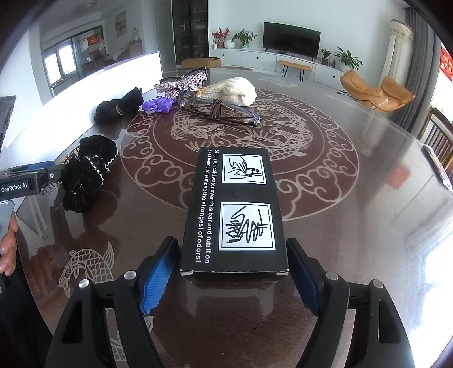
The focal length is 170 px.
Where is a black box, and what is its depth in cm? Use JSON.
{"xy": [233, 189], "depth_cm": 11.0}
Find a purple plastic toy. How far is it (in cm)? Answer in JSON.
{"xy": [161, 104], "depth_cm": 25.0}
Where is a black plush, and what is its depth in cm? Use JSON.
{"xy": [106, 114], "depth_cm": 23.8}
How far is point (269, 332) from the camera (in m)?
0.086
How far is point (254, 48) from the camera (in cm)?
215.3
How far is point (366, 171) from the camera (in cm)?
18.1
